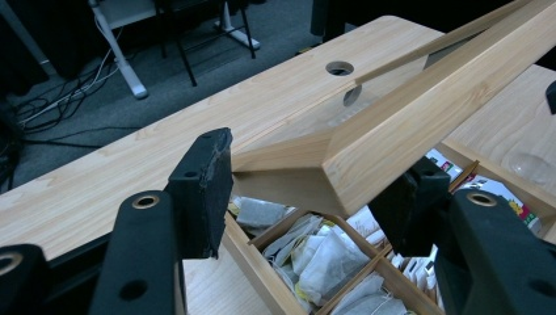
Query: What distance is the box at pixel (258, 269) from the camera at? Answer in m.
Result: Around 0.203 meters
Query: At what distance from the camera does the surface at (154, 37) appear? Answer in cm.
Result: Around 206.5 centimeters
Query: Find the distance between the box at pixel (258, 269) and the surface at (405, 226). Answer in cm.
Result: Around 14.4 centimeters
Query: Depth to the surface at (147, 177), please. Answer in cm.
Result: Around 36.1 centimeters
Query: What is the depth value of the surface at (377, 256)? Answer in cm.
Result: Around 20.5 centimeters
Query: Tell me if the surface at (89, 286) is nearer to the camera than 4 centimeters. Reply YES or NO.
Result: NO
